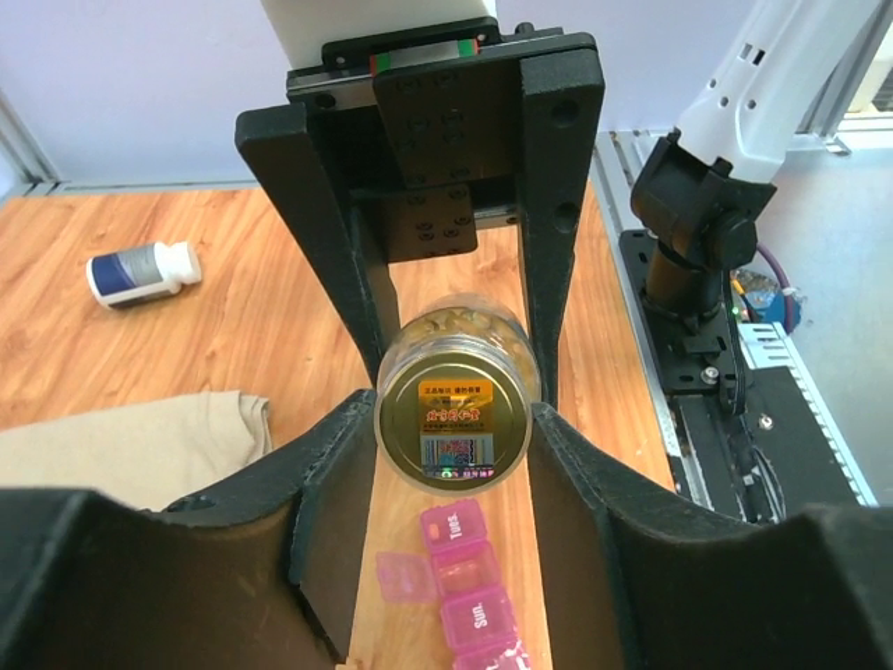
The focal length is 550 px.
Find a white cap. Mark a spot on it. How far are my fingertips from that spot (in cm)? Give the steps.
Where the fingertips would meet: pixel (452, 407), depth: about 14.9 cm
White cap: pixel (182, 258), depth: about 50.9 cm
Forward = object depth - fingertip depth = 50.9 - 14.9 = 36.0 cm
Right of the fingertips: about -25.6 cm
Down from the fingertips: about -9.5 cm
Distance = sqrt(forward^2 + right^2 + down^2) = sqrt(36.0^2 + (-25.6)^2 + (-9.5)^2) = 45.2 cm
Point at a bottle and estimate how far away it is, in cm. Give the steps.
Location: (129, 278)
Edges: (137, 247), (149, 298)
Size in the image = sqrt((149 - 137)^2 + (298 - 247)^2) = 52 px
Actual size: about 4.8 cm
Depth = focal length * actual size / size in the image = 550 * 4.8 / 52 = 50.8 cm
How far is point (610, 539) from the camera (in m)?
0.068
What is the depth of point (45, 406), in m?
0.447
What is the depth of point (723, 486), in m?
0.374
